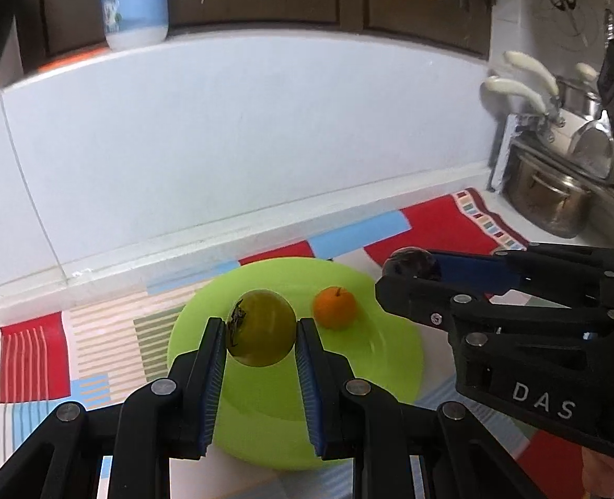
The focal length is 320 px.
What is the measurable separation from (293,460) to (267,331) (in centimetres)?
13.9

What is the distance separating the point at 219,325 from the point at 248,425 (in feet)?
0.468

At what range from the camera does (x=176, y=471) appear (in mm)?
180

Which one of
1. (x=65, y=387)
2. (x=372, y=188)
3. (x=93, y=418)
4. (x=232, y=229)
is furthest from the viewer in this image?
(x=372, y=188)

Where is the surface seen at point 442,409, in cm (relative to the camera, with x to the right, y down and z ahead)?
(3.6, 4.1, 7.0)

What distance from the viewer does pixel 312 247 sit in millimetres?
379

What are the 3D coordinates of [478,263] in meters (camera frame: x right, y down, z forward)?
(0.084, 0.007, 0.140)

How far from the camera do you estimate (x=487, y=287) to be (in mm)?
139

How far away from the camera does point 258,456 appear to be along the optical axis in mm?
185

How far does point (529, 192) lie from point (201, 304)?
57.2 centimetres

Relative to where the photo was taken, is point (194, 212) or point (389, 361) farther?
point (194, 212)

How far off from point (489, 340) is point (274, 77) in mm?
282

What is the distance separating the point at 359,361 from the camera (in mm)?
268

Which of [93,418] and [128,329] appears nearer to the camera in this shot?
[93,418]

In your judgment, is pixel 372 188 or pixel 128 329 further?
pixel 372 188

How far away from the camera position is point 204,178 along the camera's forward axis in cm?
29.6

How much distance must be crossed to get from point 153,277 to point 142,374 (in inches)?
4.20

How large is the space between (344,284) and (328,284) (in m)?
0.017

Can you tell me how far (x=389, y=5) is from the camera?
1.134 feet

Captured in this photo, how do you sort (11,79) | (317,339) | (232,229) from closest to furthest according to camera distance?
(317,339), (11,79), (232,229)

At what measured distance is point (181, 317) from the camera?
10.71 inches

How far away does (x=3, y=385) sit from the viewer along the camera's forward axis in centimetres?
18.0

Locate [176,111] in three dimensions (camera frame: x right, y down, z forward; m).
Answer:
(-0.110, -0.122, 0.244)
